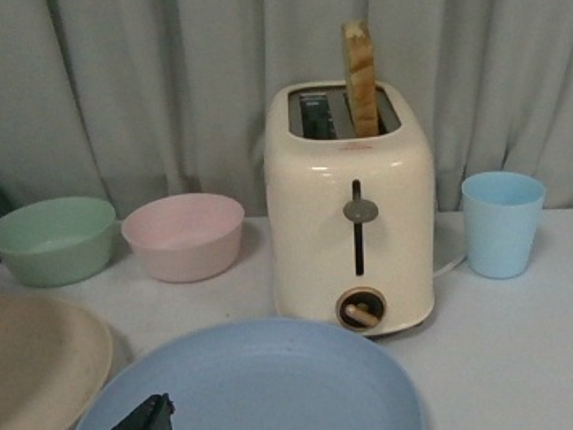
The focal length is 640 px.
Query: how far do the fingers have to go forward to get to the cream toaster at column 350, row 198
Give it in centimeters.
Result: 34.4 centimeters
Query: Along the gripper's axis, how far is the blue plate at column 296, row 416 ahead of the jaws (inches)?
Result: 10.3 inches
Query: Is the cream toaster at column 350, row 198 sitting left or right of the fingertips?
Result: left
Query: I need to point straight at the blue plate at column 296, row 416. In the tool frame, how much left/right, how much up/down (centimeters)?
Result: 5.2 centimeters left, 26.0 centimeters down
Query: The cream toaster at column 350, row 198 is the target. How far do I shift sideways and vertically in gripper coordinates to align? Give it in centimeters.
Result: 1.4 centimeters left, 12.7 centimeters down
